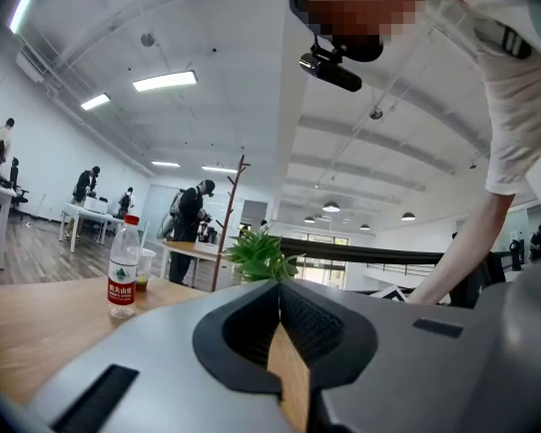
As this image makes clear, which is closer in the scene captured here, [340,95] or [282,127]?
[282,127]

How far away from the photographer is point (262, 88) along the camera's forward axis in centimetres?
232.8

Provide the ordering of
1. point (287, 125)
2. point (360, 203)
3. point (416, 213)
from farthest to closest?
1. point (360, 203)
2. point (416, 213)
3. point (287, 125)

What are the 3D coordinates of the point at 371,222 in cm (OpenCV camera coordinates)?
(496.1, 37.3, 652.6)

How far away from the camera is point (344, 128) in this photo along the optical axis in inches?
117.39

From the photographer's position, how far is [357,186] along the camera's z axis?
5288 millimetres

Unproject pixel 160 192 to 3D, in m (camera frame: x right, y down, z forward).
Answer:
(-4.317, -0.901, 5.156)

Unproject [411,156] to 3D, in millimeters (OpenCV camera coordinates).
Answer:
(3772, -1577, 2899)

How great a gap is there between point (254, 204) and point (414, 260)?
518.8cm

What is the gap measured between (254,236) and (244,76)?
122.96 inches

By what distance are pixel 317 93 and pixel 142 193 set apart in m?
6.72

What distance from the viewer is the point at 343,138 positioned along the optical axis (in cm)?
323.9

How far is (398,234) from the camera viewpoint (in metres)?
5.23

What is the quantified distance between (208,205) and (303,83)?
17.355 feet

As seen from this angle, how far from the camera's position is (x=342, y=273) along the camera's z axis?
227.58 inches

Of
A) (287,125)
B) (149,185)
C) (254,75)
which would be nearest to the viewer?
(287,125)

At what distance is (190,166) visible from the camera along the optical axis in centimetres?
560.0

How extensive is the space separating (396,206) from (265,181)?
19.569 feet

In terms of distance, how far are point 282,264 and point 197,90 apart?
3.81 metres

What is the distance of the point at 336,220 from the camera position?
698.1 centimetres

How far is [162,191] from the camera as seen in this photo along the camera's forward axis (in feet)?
16.94

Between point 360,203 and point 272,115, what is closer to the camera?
point 272,115

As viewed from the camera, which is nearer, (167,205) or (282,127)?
(282,127)
